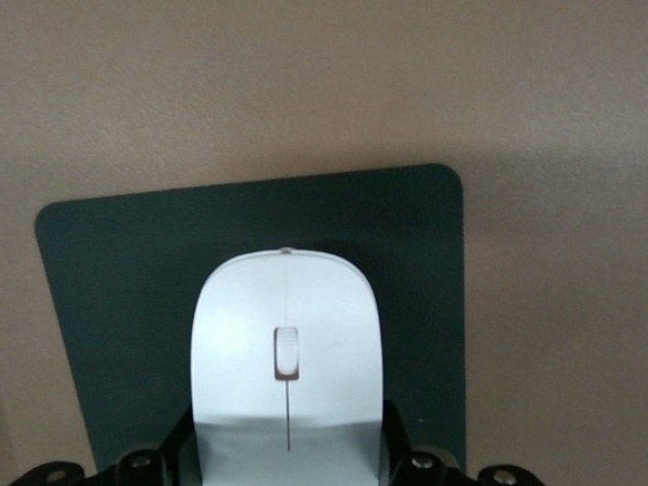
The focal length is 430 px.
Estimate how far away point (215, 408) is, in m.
0.128
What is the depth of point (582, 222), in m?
0.171
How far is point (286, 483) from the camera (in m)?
0.133
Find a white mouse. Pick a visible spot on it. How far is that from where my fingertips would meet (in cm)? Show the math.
Where the fingertips would meet: pixel (293, 435), depth ≈ 16.4 cm
White mouse: pixel (286, 346), depth ≈ 12.5 cm
Forward = object depth - fingertip depth = 12.5 - 16.4 = -3.9 cm
Right of the fingertips ≈ 0.0 cm
Down from the fingertips ≈ -4.1 cm
Total distance = sqrt(forward^2 + right^2 + down^2) = sqrt((-3.9)^2 + 0.0^2 + (-4.1)^2) = 5.7 cm
